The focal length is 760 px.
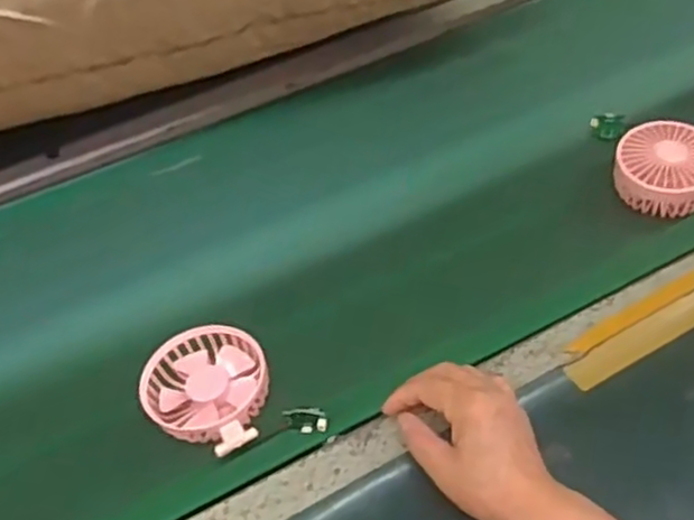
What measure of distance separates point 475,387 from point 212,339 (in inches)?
8.79

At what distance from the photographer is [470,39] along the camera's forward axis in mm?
870

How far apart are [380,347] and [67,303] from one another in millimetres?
304

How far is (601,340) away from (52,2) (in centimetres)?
56.8

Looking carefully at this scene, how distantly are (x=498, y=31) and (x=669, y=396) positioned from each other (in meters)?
0.499

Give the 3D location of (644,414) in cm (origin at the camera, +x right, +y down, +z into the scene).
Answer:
(21.5, 11.1, 51.5)

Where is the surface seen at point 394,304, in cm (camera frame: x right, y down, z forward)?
(4.1, 3.8, 61.7)

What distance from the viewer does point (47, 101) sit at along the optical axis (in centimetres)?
79.7

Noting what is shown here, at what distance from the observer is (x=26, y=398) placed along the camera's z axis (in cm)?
65.3

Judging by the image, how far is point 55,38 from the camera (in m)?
0.760

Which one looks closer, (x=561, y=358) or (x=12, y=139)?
(x=561, y=358)

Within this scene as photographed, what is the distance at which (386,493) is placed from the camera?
0.500 metres

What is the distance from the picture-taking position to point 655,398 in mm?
522

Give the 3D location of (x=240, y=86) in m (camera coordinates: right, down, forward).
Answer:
(-0.107, -0.181, 0.858)

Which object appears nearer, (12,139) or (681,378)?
(681,378)

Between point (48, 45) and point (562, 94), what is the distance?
0.493 meters

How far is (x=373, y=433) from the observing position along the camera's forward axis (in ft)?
1.794

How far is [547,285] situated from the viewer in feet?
2.027

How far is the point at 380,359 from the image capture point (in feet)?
1.909

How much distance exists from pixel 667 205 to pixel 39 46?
58.4 cm
